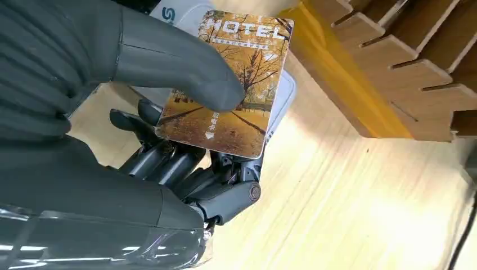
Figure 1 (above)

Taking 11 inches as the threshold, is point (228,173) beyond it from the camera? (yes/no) No.
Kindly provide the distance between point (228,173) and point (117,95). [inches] Around 5.4 inches.
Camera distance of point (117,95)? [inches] Around 8.1 inches.
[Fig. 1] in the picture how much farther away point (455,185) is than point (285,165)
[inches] Around 3.9 inches.
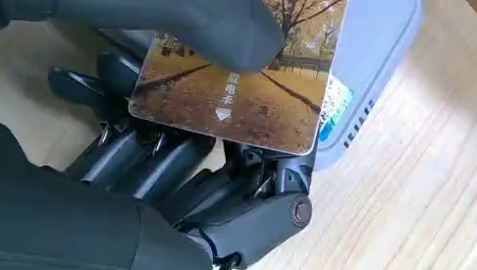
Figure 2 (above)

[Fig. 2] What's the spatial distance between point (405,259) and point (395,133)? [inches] Around 2.4 inches.
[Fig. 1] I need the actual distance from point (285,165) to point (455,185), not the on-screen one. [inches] Around 11.3 inches.
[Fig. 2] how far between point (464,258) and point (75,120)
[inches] Around 7.7 inches.
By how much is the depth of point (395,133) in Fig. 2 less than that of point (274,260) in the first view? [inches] 1.6 inches.
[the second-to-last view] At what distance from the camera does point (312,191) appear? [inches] Around 10.2 inches.
